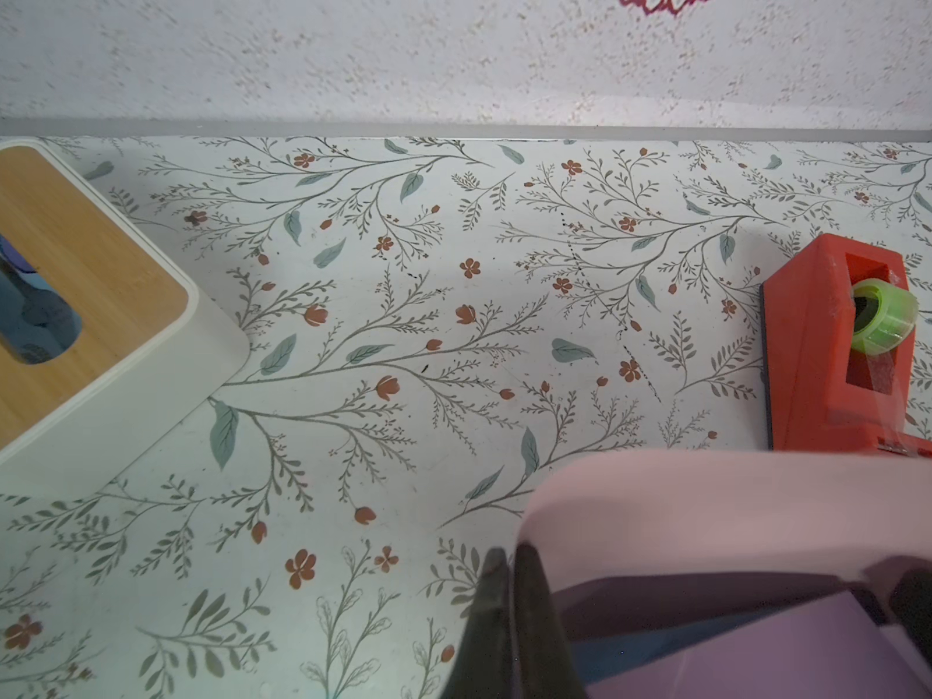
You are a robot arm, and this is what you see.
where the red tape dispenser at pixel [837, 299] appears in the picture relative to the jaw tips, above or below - above
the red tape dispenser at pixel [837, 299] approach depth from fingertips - 17.4 cm
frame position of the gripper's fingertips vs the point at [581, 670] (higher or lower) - higher
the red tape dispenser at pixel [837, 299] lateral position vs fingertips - right: 20.3 cm
